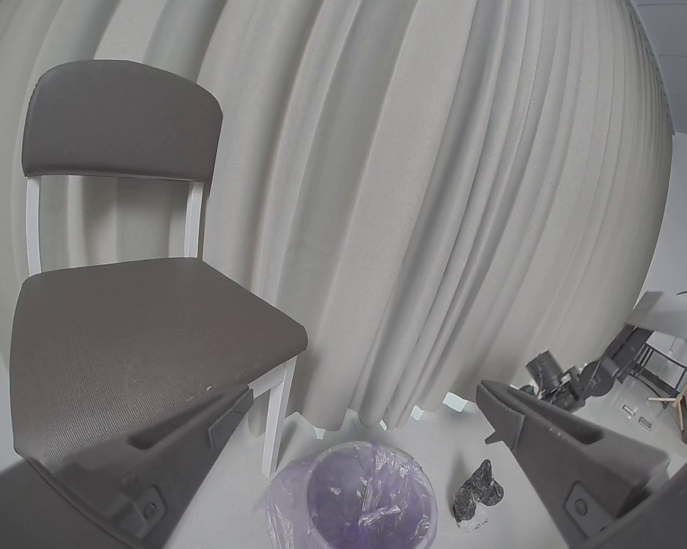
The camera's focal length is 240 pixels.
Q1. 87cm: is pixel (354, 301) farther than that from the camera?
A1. Nope.

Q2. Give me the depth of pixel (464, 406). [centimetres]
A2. Somewhere near 89.2cm.

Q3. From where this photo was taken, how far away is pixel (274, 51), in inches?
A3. 14.0in from the camera.

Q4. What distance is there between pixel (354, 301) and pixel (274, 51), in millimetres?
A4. Straight line: 546mm.

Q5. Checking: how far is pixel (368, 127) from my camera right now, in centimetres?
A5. Somewhere near 43.9cm.

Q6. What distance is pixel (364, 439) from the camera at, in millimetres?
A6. Maybe 672mm.

